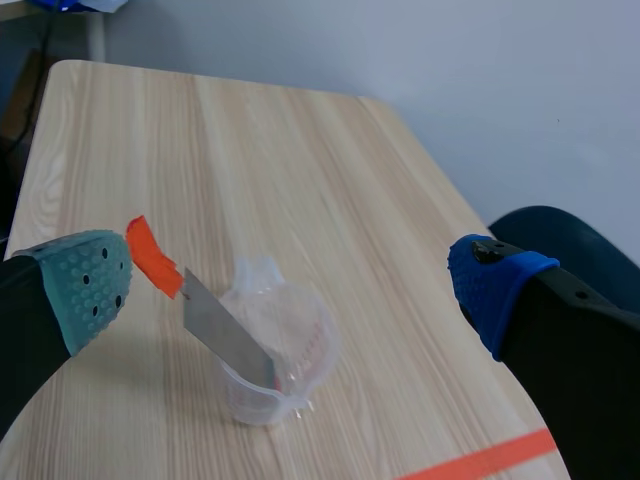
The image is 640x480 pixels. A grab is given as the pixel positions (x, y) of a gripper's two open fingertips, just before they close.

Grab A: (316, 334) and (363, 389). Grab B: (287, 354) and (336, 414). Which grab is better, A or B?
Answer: B

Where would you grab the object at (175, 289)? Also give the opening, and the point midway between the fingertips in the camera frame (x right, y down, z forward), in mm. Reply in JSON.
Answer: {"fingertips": [[116, 274], [274, 306]], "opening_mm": 89, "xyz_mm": [-73, 30, 222]}

